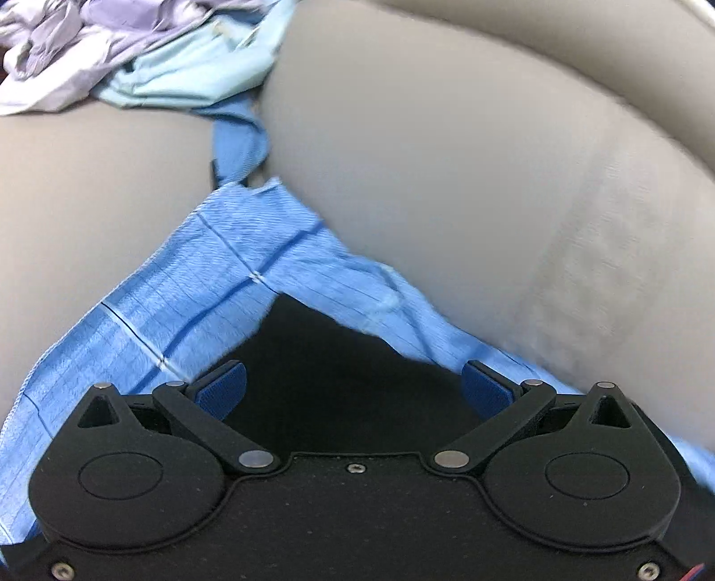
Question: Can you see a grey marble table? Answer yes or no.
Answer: No

Question: distance from camera to the blue cloth seen at (188, 291)?
Answer: 24 centimetres

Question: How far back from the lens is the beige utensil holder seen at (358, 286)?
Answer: Beige utensil holder not visible

Question: Give me the depth of the spot at (365, 255).
Answer: 27 centimetres

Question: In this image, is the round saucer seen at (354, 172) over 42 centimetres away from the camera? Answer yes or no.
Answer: Not in the image

